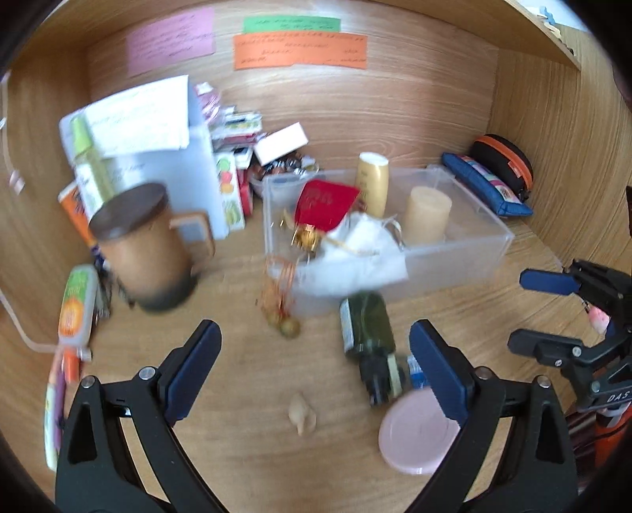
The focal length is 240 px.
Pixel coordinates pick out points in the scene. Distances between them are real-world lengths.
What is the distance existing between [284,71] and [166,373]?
0.397 metres

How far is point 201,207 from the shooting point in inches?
11.25

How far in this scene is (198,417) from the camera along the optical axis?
0.488ft

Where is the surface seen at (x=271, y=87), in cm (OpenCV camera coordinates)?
(-6.8, -26.1, 30.9)

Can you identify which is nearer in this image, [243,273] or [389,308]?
[389,308]

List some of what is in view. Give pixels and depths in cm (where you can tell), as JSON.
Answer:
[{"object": "clear plastic bin", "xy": [466, 260]}, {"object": "small shell", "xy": [302, 414], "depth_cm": 15.7}, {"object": "red pouch", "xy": [326, 203], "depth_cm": 24.9}, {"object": "white pouch", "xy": [363, 252]}, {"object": "white folder", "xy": [158, 157], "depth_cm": 22.7}, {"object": "pink lid", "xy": [419, 438], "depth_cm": 10.9}]

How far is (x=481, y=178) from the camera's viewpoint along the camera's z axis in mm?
351

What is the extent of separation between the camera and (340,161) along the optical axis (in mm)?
418

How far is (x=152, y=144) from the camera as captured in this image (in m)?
0.181

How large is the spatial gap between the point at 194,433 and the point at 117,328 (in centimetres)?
15.5

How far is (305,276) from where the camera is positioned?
0.177 m

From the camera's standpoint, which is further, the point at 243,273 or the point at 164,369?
the point at 243,273

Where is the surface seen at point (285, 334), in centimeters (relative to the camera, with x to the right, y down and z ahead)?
(-2.7, 7.0, 20.4)

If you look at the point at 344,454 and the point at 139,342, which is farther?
the point at 139,342

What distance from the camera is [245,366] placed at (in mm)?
189

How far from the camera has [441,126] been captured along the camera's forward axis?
39.9 cm

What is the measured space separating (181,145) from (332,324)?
0.223 metres

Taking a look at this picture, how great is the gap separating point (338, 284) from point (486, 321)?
0.592 feet
